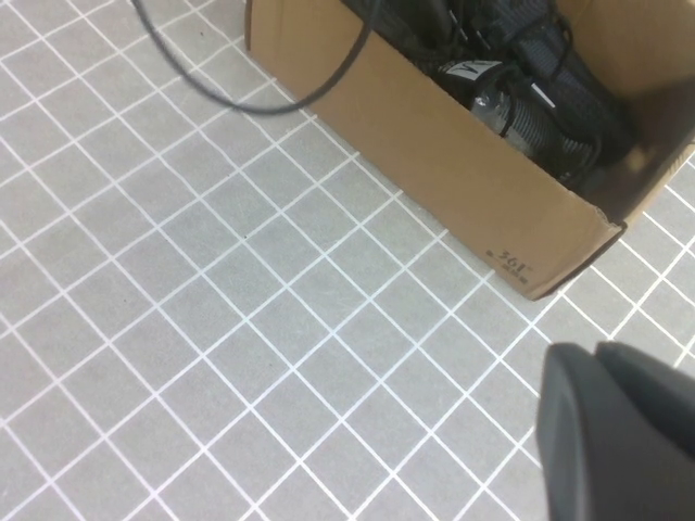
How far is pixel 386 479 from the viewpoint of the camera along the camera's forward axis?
0.431 meters

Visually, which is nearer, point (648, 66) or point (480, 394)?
point (480, 394)

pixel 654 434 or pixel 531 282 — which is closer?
pixel 654 434

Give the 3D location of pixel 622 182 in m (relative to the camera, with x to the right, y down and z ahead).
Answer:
(0.231, -0.069, 0.534)

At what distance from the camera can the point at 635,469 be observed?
0.205ft

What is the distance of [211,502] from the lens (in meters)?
0.408

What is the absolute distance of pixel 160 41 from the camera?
54.7 cm

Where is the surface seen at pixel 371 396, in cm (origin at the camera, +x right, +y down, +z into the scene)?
(2.3, 8.9, 45.2)

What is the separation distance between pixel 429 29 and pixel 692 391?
0.472 meters

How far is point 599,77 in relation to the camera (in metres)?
0.576

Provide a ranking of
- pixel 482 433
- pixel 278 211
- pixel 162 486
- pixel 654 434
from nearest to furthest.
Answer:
1. pixel 654 434
2. pixel 162 486
3. pixel 482 433
4. pixel 278 211

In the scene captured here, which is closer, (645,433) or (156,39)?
(645,433)

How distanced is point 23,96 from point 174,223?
0.158 meters

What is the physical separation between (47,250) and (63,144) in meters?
0.088

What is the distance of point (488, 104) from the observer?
53.2 centimetres

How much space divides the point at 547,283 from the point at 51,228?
0.356 m

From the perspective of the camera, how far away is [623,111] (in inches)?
21.70

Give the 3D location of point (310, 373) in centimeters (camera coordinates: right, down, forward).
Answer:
(-2.0, 7.4, 45.2)

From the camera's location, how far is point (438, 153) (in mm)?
462

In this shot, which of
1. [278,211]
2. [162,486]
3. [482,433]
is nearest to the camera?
[162,486]

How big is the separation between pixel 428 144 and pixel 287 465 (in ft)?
0.786

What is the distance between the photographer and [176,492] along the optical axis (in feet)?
1.337

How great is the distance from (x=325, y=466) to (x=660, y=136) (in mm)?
403
